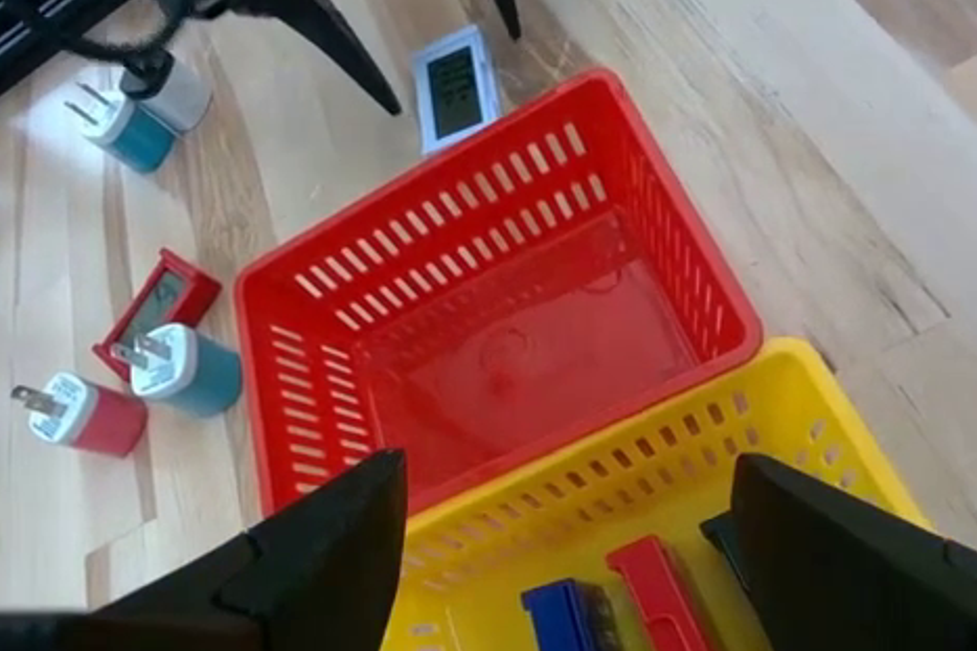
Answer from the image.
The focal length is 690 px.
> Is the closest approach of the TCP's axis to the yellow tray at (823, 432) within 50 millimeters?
no
